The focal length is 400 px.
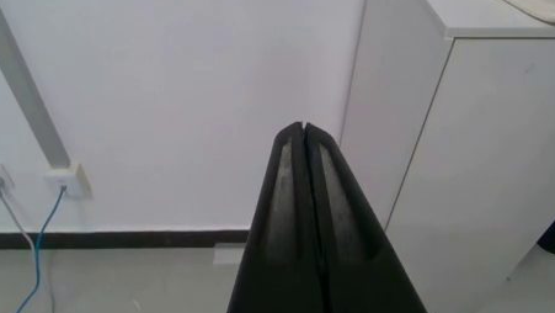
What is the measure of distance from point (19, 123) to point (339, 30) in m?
0.682

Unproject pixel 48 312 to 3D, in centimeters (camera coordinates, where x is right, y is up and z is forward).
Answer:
(-59.8, -40.6, 104.0)

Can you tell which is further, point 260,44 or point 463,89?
point 260,44

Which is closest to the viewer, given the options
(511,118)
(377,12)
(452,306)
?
(511,118)

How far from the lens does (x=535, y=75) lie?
0.422 meters

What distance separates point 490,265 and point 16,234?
46.19 inches

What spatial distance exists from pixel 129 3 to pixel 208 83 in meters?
0.199

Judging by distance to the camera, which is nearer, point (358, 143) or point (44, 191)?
point (358, 143)

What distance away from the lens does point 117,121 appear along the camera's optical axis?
845 millimetres

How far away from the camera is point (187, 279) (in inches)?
43.69

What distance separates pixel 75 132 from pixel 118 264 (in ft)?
1.459

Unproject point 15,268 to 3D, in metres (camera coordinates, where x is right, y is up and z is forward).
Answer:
(-0.733, -0.311, 1.110)

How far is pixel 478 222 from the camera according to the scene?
2.043 ft

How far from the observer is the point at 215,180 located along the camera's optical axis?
0.994m

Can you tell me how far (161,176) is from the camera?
3.191 feet

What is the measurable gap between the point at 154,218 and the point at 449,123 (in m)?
0.847

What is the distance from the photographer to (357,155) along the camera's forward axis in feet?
2.492

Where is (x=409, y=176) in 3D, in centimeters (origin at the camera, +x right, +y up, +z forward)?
(16.9, -2.6, 52.5)

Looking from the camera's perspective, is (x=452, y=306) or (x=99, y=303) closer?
(x=452, y=306)

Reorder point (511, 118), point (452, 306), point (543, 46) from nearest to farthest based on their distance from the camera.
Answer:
point (543, 46)
point (511, 118)
point (452, 306)

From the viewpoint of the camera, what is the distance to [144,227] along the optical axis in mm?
1115

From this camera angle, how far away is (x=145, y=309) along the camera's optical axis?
1.053 metres

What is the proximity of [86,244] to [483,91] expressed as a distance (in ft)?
3.581
